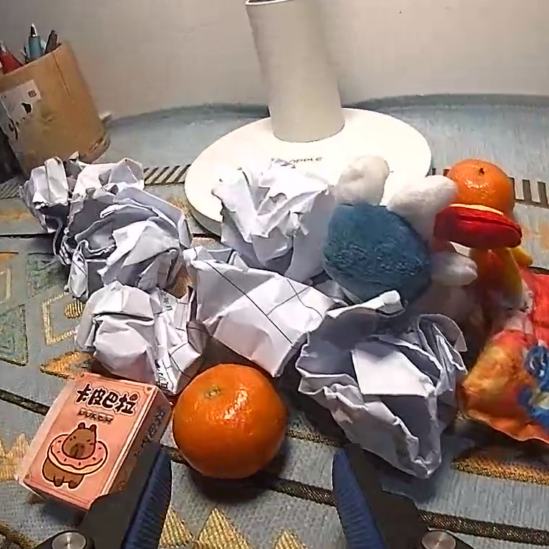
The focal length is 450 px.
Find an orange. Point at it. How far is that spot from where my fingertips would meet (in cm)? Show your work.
Where the fingertips would meet: pixel (251, 465), depth ~ 12.9 cm
Orange: pixel (230, 419), depth ~ 14.4 cm
Ahead = object depth - fingertip depth = 14.4 - 12.9 = 1.5 cm
Right of the fingertips ~ -0.7 cm
Down from the fingertips ~ -1.1 cm
Distance = sqrt(ahead**2 + right**2 + down**2) = sqrt(1.5**2 + (-0.7)**2 + (-1.1)**2) = 2.0 cm
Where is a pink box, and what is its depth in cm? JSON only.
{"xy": [96, 441], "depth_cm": 16.1}
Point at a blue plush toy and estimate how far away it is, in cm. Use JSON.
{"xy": [379, 250], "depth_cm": 12.8}
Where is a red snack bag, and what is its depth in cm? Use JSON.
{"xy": [530, 378], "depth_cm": 12.8}
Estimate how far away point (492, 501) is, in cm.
13.1
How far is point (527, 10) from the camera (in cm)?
20.4
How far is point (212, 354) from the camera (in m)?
0.187
